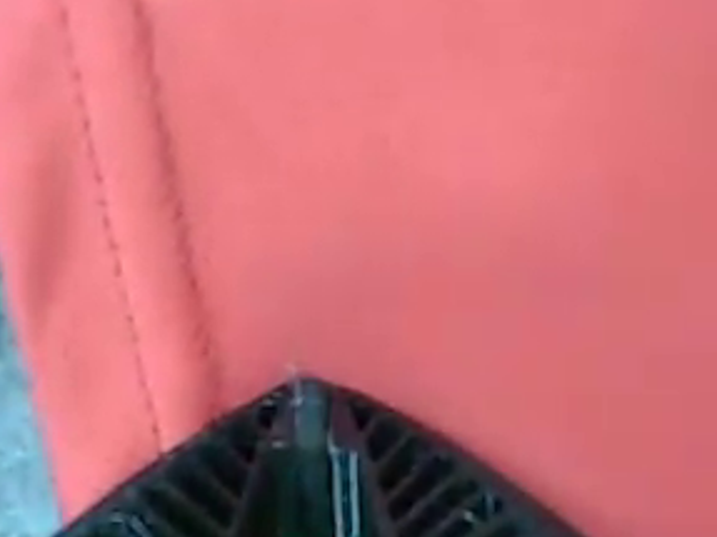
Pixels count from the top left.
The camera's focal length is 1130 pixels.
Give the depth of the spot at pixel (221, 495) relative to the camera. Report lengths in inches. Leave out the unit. 4.2
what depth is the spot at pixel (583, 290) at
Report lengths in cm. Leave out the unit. 12.0
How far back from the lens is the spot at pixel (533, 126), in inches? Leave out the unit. 4.6
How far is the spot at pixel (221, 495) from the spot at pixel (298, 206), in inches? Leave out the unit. 1.2
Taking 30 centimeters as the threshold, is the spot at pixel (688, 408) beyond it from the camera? no
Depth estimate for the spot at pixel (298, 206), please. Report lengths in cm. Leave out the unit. 11.9
